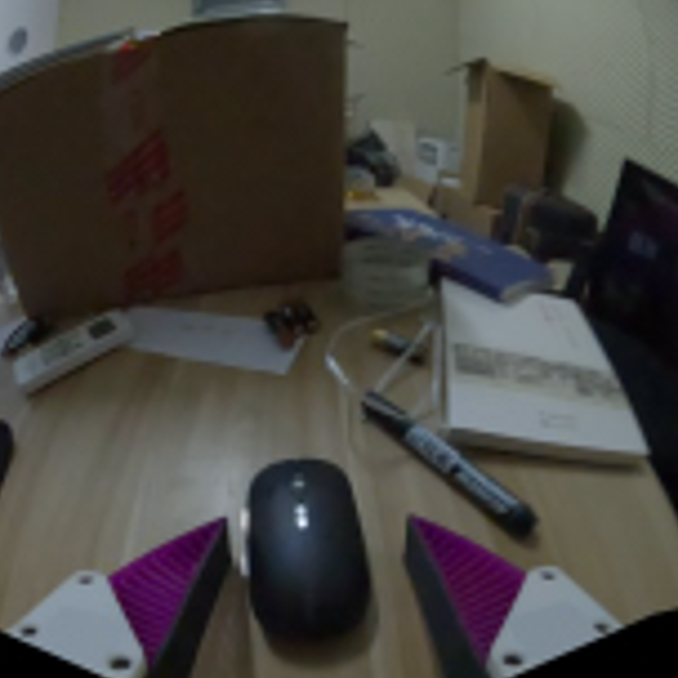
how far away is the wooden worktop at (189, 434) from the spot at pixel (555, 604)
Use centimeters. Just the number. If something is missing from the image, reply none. 24
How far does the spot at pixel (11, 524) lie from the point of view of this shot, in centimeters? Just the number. 16
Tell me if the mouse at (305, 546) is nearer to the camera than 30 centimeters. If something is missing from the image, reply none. Yes
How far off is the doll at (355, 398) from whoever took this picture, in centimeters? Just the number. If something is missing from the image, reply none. none
